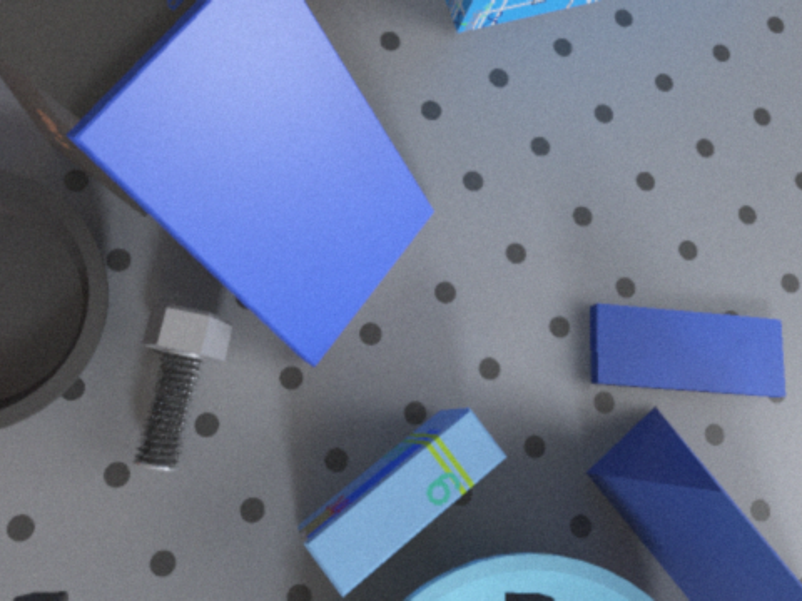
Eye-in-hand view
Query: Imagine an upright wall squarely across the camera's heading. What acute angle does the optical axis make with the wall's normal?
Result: 74 deg
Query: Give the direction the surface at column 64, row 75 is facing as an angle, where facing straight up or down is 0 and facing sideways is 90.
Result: 0 deg
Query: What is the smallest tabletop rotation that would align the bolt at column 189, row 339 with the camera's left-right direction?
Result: 80 deg
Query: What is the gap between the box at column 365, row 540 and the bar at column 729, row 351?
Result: 4.2 cm
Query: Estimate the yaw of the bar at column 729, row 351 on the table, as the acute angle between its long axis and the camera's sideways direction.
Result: 3 deg
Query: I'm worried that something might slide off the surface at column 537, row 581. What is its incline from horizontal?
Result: 52 deg
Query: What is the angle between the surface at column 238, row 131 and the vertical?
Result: 47 deg
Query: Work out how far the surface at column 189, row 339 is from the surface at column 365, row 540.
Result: 6.4 cm
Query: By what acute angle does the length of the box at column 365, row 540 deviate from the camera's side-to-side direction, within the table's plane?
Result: 38 deg
